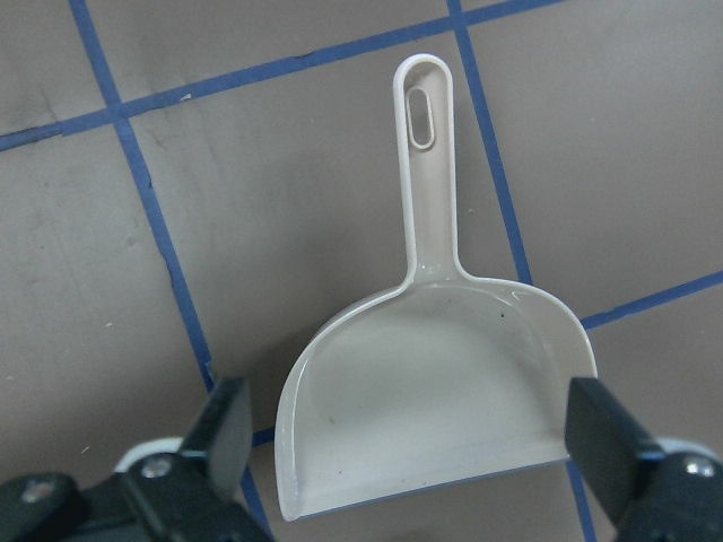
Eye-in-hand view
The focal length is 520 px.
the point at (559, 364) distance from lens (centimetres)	35.7
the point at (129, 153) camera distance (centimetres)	34.9
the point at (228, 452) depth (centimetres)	12.1
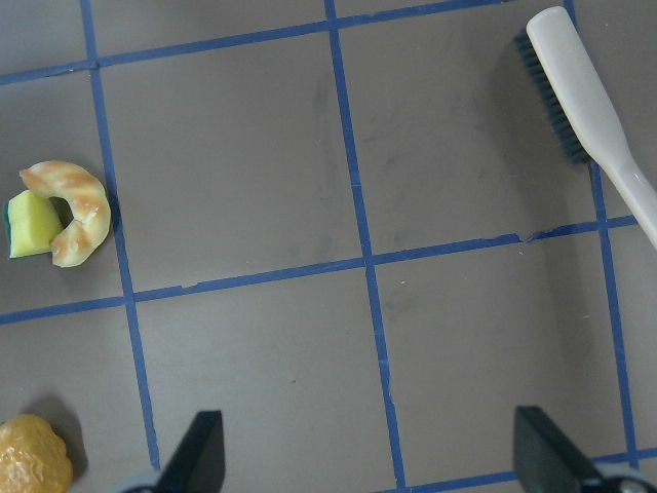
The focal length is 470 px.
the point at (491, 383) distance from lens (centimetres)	48.4
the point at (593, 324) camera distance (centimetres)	48.1
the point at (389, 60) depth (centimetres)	47.5
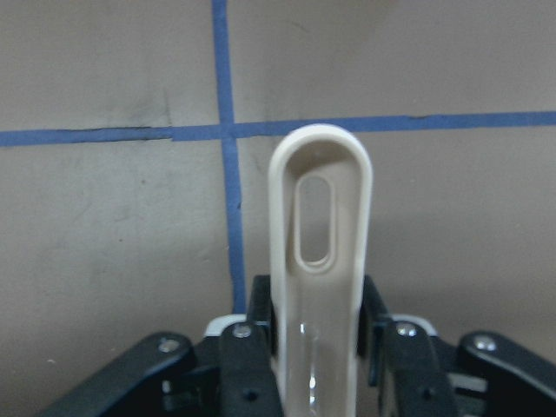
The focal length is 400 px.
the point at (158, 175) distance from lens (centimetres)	26.8
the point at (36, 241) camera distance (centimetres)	26.4
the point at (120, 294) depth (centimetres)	26.1
